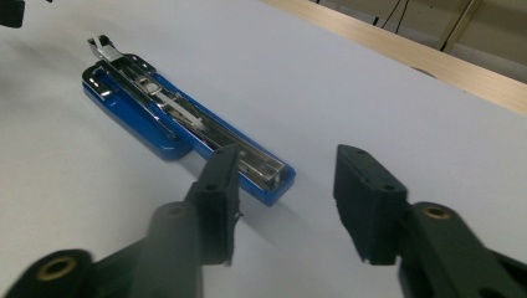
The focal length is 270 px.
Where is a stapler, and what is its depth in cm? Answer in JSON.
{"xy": [187, 127], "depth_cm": 17.6}
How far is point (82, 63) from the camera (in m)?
0.272
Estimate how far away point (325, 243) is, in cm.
16.3
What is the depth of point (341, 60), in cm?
29.1
